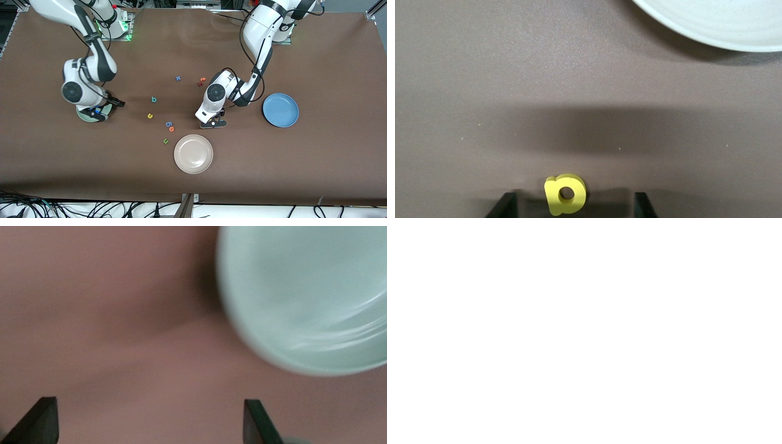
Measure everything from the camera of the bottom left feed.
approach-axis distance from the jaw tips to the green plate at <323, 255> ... 0.075 m.
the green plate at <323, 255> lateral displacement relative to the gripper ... Right by 0.118 m.
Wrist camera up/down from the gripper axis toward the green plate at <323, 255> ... Up.
